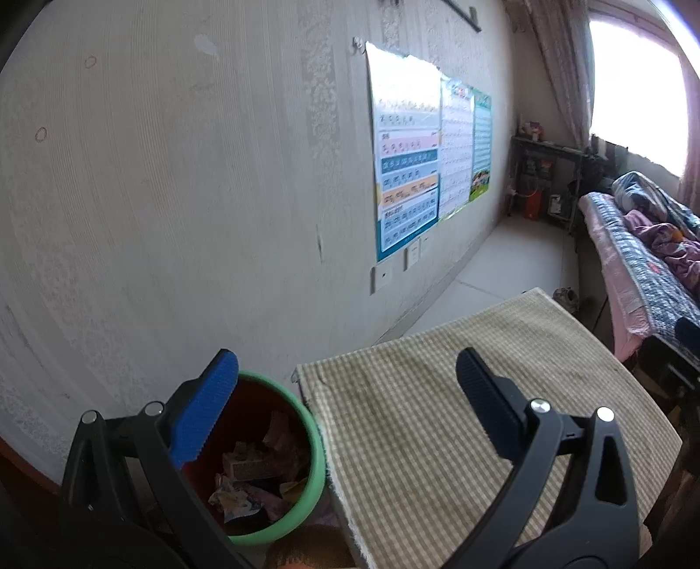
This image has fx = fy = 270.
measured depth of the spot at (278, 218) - 467 mm
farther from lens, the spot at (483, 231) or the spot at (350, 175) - the spot at (483, 231)
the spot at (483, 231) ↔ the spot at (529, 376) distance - 1483 mm
